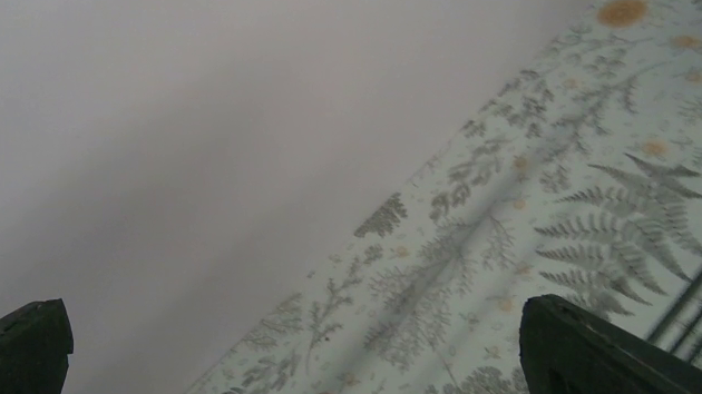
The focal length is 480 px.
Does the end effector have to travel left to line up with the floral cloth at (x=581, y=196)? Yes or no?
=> no
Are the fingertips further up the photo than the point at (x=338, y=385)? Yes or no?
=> yes
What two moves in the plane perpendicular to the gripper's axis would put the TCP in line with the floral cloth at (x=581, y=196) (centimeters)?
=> right 23.4 centimeters; down 12.4 centimeters
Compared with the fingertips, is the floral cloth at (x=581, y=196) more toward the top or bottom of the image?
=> top
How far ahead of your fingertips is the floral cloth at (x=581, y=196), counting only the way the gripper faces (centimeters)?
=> about 26.5 centimeters
